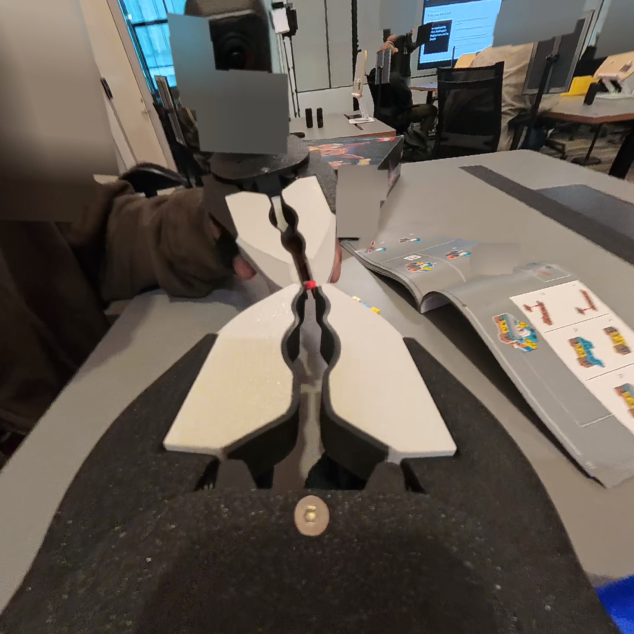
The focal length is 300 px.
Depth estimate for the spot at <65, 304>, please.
31.5 centimeters or so.

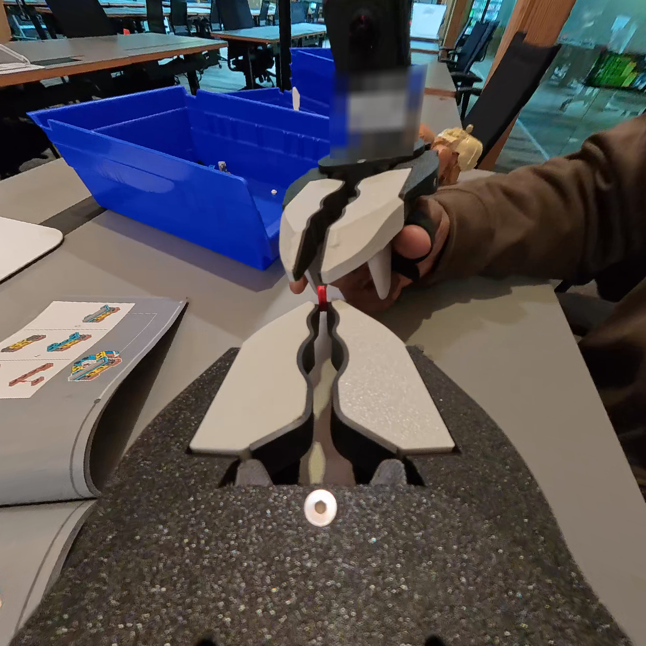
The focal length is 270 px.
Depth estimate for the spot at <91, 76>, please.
146.4 centimeters or so.

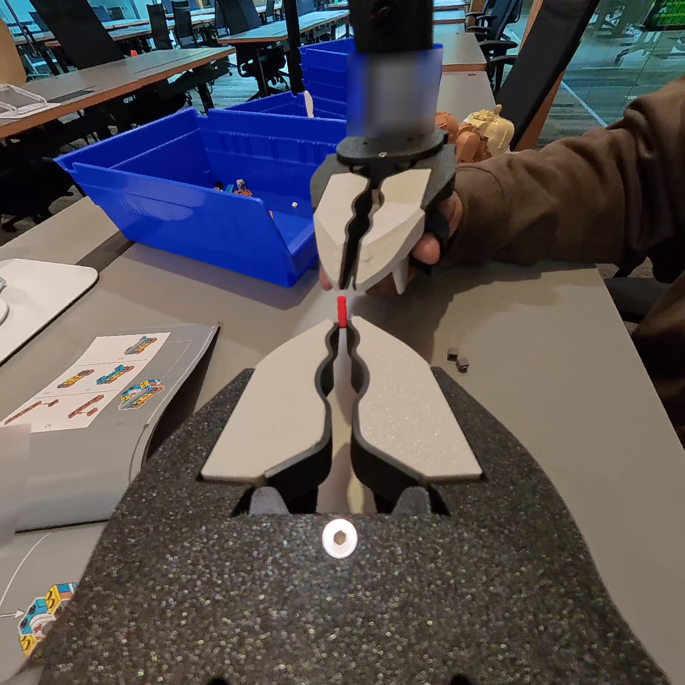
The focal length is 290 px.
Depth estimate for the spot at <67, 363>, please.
26.5 centimeters or so.

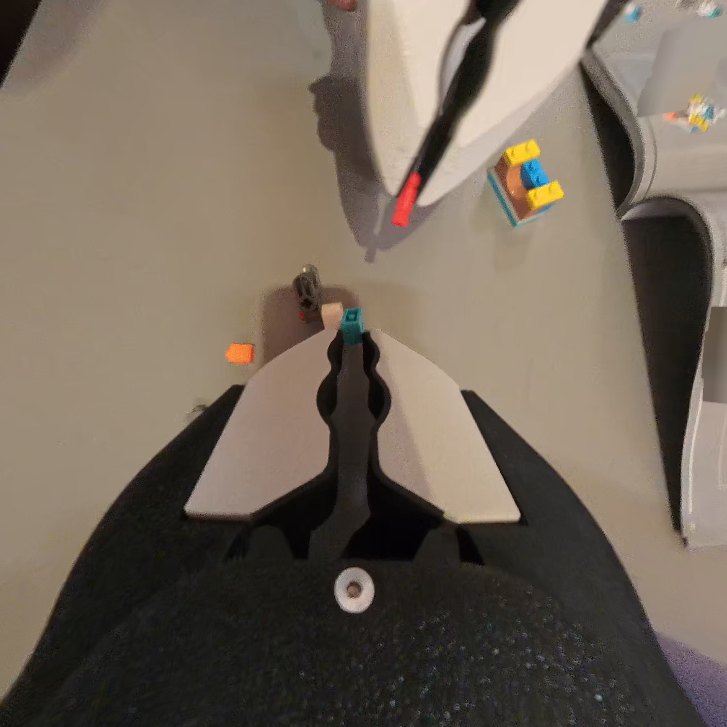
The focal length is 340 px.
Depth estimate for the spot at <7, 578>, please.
13.8 centimeters or so.

